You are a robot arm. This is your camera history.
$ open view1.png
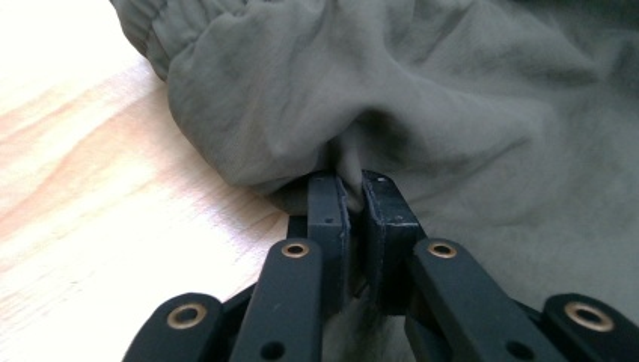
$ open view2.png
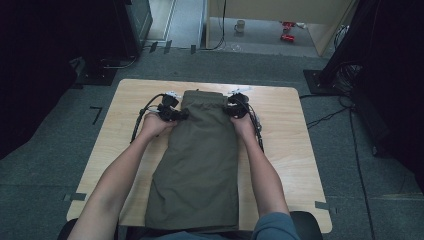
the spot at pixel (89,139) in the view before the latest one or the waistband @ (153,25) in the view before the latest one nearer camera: waistband @ (153,25) in the view before the latest one
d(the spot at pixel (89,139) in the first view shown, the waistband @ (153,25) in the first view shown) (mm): 53
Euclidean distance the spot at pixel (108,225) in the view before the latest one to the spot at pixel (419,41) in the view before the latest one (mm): 154
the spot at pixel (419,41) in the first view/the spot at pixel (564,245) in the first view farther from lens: spot at pixel (419,41) in the first view
